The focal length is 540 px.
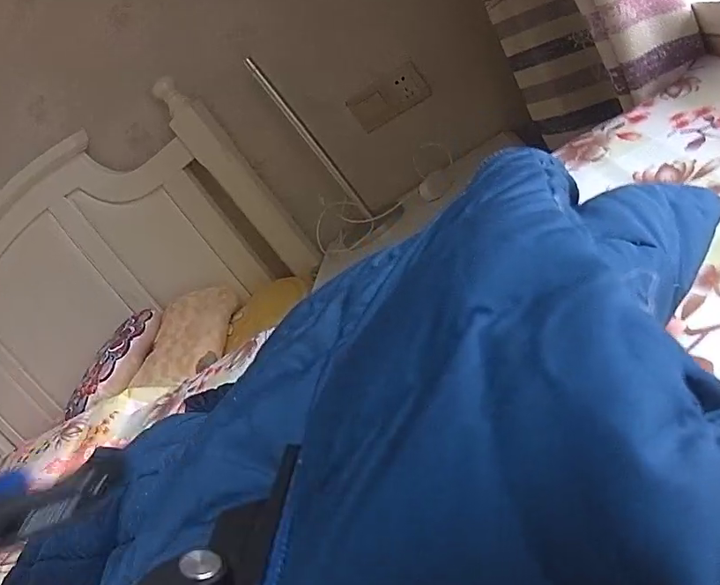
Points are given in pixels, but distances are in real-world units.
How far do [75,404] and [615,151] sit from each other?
1208 mm

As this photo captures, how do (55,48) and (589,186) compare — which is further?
(55,48)

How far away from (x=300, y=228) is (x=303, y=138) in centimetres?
23.2

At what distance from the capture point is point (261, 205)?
4.106ft

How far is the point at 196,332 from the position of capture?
1178 mm

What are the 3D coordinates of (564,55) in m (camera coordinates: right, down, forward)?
(0.324, -0.387, 0.778)

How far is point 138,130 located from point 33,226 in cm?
43.3

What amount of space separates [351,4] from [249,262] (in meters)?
0.657

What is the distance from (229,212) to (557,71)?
0.814 metres

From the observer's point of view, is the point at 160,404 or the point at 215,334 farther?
the point at 215,334

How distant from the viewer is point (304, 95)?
1.172m

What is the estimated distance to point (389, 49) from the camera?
111.1 cm

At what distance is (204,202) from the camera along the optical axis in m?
1.265

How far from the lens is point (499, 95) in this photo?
3.728ft

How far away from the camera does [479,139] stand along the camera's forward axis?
1.184 metres

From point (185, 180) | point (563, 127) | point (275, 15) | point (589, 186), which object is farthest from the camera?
point (185, 180)

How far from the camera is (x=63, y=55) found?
114.8 cm

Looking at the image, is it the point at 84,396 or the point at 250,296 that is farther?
the point at 250,296

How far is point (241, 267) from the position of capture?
1335mm

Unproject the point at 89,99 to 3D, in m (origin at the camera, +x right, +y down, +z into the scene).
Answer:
(-0.683, -0.497, 1.203)

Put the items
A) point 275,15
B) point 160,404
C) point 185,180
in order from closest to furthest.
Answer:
1. point 160,404
2. point 275,15
3. point 185,180

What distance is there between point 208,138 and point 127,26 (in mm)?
365

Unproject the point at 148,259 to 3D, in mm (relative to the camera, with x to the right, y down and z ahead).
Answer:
(-549, -91, 1347)
